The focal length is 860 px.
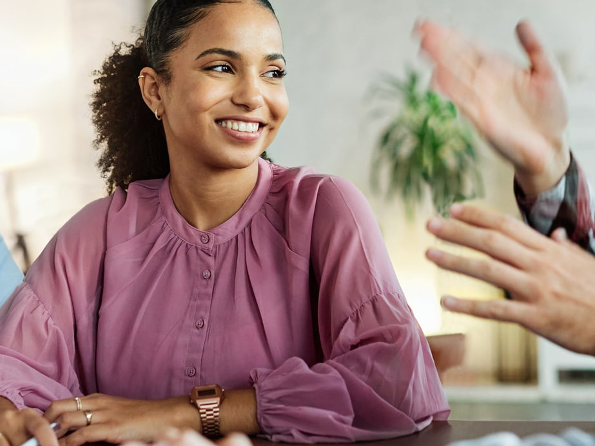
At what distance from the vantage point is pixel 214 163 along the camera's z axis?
149 centimetres

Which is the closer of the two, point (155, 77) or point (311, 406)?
point (311, 406)

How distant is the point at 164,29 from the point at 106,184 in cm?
37

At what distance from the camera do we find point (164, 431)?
1168mm

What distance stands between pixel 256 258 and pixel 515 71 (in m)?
0.58

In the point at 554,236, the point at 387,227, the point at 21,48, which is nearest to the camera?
the point at 554,236

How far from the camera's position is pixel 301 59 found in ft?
17.2

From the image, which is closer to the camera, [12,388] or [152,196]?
[12,388]

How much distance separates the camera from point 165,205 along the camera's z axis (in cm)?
153

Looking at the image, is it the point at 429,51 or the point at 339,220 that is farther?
the point at 339,220

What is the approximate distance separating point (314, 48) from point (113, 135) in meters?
3.60

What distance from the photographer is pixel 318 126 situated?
5.23 m

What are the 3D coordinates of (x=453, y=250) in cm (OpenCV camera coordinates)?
(84, 15, 461)

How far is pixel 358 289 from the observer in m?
1.31

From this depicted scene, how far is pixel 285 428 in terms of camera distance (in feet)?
3.78

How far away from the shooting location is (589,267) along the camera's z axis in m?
0.82

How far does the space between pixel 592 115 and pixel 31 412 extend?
13.0ft

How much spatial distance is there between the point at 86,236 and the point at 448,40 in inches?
30.1

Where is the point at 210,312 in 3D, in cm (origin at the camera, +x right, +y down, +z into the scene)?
(-14, 15, 141)

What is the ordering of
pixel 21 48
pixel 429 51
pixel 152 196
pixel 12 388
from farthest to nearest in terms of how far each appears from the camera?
pixel 21 48
pixel 152 196
pixel 12 388
pixel 429 51

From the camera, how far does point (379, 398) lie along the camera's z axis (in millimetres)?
1173

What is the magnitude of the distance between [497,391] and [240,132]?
3561 mm

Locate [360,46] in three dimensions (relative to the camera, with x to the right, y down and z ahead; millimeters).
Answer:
(380, -1062, 5135)
